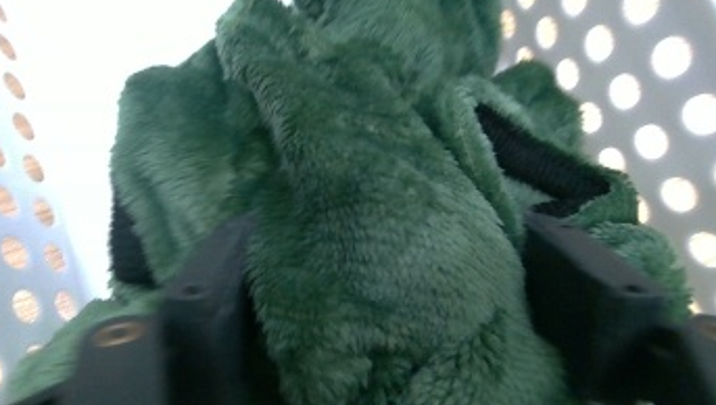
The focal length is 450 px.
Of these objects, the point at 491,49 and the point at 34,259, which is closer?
the point at 34,259

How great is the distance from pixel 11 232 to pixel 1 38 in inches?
2.68

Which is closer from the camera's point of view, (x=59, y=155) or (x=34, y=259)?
(x=34, y=259)

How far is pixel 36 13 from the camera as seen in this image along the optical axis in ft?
0.510

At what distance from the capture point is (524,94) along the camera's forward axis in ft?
0.373

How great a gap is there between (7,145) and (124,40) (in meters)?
0.056

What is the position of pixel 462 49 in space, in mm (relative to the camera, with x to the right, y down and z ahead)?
(30, -44, 133)

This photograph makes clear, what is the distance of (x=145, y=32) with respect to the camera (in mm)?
158

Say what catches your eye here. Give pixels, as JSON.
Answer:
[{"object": "fuzzy green plush cloth", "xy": [372, 157]}]

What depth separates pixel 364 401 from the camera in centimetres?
6.1

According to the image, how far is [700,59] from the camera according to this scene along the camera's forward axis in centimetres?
9.5

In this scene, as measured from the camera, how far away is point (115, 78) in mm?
152

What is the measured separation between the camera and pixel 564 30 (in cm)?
12.7

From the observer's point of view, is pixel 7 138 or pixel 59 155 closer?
pixel 7 138

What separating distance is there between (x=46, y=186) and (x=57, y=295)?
35 millimetres

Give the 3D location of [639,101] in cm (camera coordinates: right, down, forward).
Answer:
(6.7, -2.4, 11.1)

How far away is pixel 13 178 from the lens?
119 millimetres

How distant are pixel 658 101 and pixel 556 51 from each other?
35 millimetres
